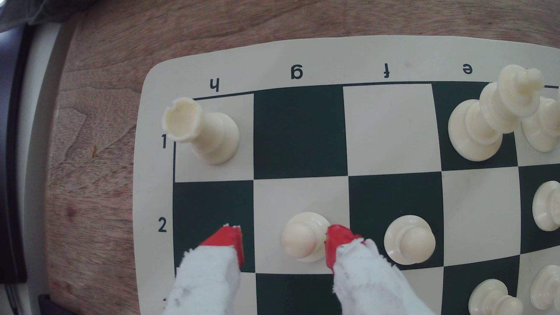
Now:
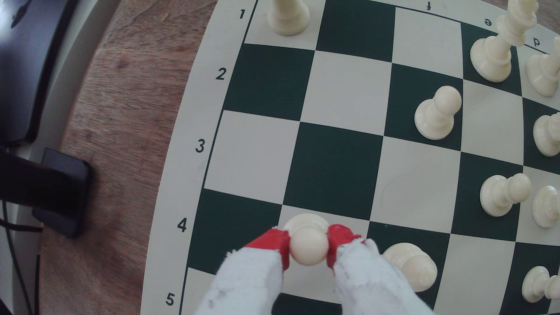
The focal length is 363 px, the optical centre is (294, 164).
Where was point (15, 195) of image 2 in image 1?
out of view
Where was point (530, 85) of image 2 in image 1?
[527, 142]
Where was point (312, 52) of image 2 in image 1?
[251, 182]
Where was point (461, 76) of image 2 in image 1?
[438, 167]
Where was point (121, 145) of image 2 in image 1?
[99, 300]
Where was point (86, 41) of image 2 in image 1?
[35, 175]
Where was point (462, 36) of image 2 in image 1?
[435, 105]
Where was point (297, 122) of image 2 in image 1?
[253, 273]
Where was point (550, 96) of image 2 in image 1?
[550, 151]
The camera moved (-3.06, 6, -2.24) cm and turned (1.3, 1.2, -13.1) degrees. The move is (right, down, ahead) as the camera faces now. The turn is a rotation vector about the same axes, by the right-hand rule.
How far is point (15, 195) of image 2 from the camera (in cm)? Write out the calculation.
Same point in image 1: out of view, so can't triangulate
Depth ≈ 12.2 cm
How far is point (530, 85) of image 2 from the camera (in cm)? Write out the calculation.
Same point in image 1: (527, 142)
Lens distortion: too large to triangulate
Depth ≈ 15.0 cm
